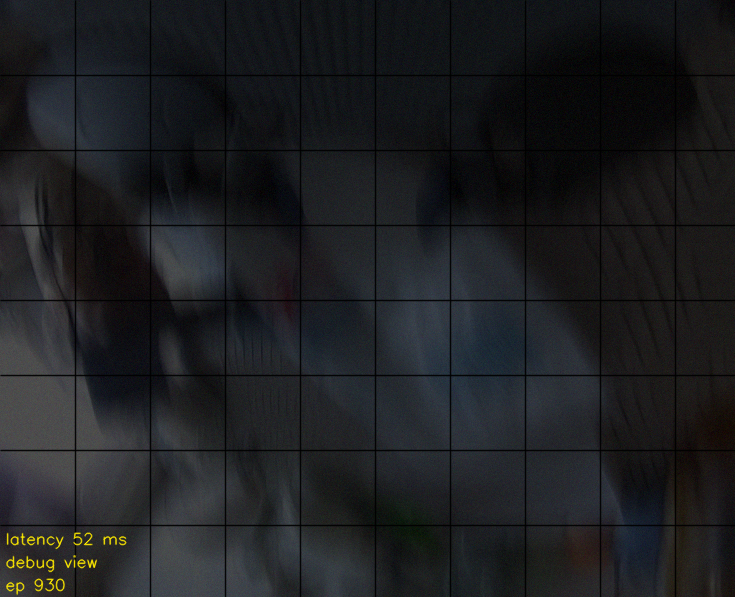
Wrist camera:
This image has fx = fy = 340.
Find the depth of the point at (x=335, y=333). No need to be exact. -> Approx. 10 inches.
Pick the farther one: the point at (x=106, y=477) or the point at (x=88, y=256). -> The point at (x=106, y=477).
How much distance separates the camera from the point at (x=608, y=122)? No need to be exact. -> Approx. 2 inches.
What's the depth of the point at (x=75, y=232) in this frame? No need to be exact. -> Approx. 9 inches.
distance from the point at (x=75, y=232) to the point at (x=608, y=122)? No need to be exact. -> Approx. 15 inches.
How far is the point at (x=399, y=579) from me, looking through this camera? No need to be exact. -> Approx. 20 inches.
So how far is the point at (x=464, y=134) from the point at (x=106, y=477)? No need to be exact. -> Approx. 123 inches.
